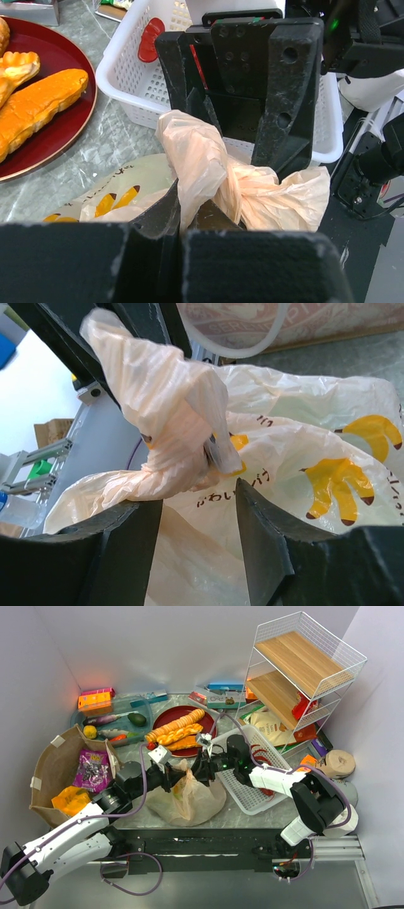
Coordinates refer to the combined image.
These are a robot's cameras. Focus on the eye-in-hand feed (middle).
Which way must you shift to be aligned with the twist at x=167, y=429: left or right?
Left.

